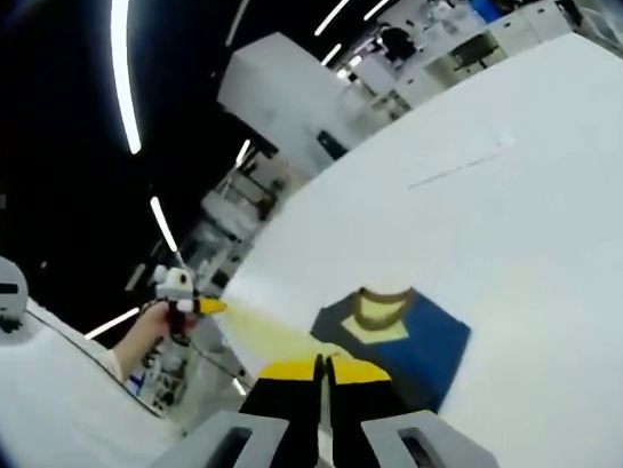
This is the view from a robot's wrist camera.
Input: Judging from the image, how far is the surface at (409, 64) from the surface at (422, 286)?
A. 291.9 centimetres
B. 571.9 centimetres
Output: A
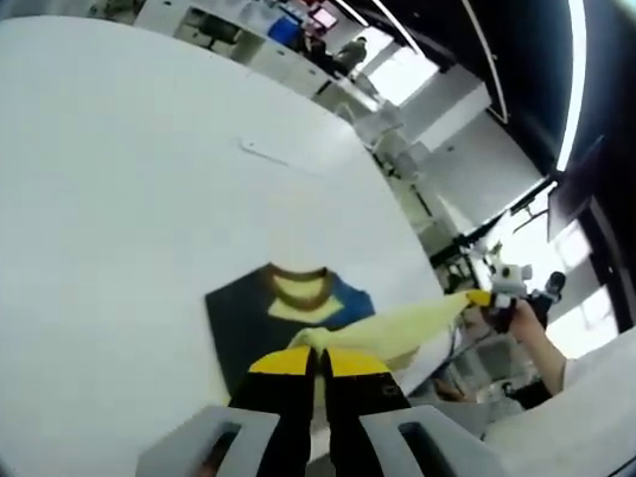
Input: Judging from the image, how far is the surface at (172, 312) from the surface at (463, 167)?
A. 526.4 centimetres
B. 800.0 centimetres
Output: A
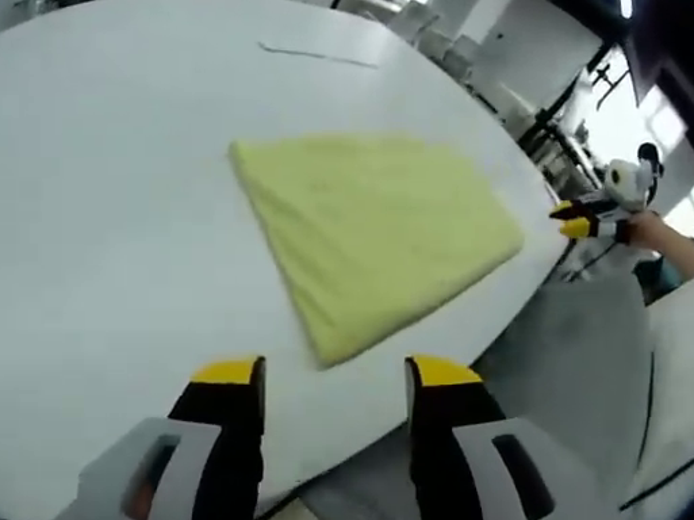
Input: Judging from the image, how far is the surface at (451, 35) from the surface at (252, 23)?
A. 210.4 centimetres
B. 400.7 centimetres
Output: B
